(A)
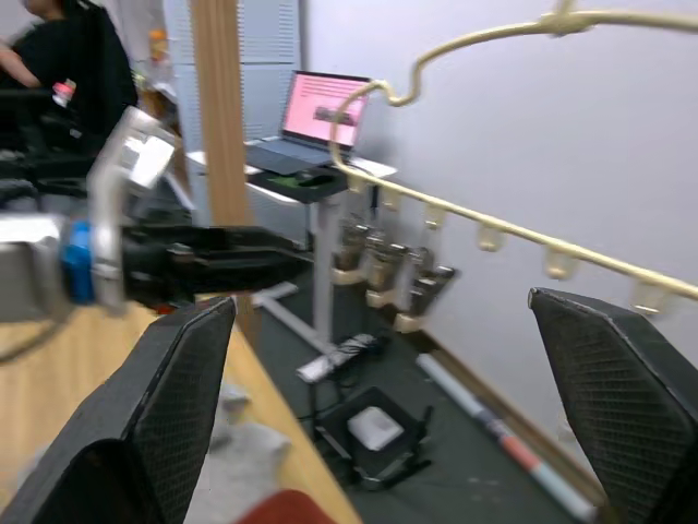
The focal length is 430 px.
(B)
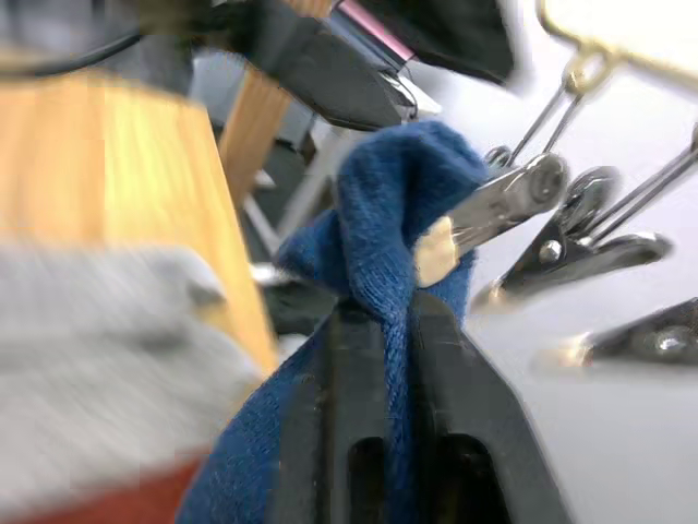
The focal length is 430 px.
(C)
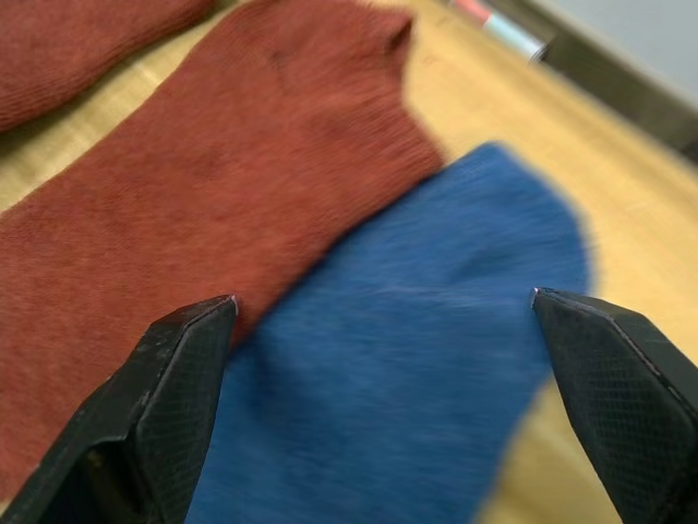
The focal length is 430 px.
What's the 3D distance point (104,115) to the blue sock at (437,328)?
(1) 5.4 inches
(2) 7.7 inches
(1) 5.4 inches
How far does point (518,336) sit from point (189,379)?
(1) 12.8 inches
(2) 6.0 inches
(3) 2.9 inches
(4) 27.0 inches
(3) 2.9 inches
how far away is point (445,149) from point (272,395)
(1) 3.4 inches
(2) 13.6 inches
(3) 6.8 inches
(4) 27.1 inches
(1) 3.4 inches
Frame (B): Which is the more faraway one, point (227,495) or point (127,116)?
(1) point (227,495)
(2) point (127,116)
(2) point (127,116)
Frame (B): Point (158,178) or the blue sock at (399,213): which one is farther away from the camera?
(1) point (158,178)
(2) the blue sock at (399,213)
(1) point (158,178)
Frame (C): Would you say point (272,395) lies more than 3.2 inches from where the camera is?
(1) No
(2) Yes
(2) Yes
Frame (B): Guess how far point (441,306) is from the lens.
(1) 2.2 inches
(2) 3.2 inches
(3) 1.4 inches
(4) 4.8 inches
(2) 3.2 inches
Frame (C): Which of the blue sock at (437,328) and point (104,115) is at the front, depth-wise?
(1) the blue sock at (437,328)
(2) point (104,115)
(1) the blue sock at (437,328)
